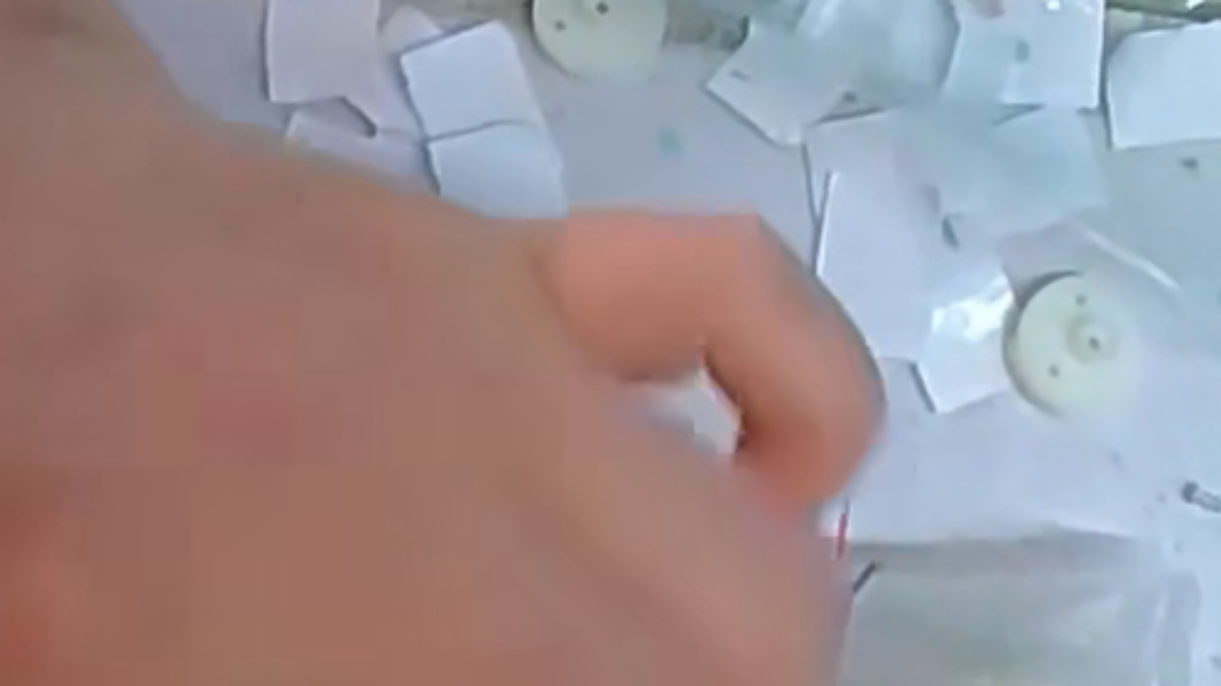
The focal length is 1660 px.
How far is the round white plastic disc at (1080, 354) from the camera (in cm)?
27.6
